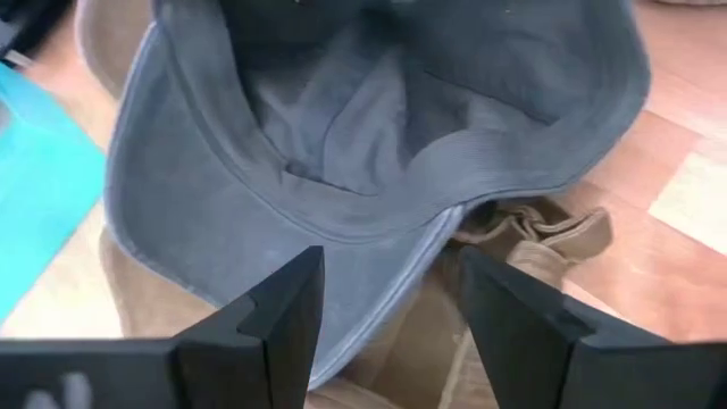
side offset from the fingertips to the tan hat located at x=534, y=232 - 6 centimetres to the right
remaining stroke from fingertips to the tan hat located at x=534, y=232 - 4 centimetres
